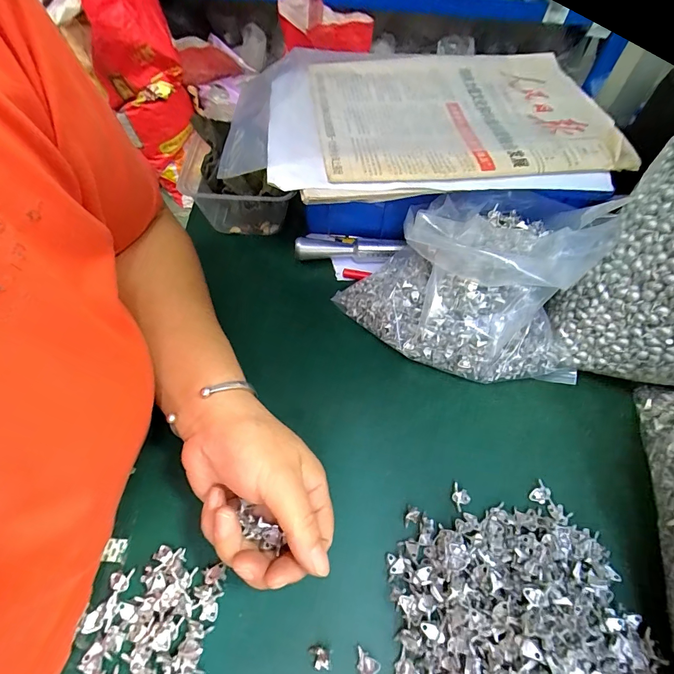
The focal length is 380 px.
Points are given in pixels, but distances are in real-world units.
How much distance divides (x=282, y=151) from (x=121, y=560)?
33.0cm

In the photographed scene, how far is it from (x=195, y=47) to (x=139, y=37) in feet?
1.455

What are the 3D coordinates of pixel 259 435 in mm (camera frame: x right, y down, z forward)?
(-44, 55, 213)

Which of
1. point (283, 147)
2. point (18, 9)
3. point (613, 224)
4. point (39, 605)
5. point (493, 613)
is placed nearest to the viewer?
point (18, 9)

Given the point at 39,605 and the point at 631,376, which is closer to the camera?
the point at 39,605

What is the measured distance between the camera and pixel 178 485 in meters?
0.261

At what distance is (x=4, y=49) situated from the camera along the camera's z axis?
0.142m

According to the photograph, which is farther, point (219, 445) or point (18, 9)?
point (219, 445)

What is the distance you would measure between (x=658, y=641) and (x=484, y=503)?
11.7 cm

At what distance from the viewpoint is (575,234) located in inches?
11.00

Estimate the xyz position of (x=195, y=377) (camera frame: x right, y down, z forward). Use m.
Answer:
(-0.087, 0.025, 0.234)

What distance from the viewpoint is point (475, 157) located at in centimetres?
31.9

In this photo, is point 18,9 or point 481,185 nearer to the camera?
point 18,9

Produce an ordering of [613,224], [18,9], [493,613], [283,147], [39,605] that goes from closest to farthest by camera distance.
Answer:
[18,9], [39,605], [493,613], [613,224], [283,147]

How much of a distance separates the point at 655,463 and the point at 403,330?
0.200 meters

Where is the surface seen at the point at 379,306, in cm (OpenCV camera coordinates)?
(3.7, -2.7, 32.7)

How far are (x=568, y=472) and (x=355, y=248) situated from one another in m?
0.261

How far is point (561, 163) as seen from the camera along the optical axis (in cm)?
31.6

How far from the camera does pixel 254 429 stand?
8.44 inches

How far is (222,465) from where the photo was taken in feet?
0.694

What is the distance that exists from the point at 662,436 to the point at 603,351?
6.9 centimetres

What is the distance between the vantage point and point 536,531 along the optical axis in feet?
0.830

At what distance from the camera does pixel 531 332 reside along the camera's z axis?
1.055 feet
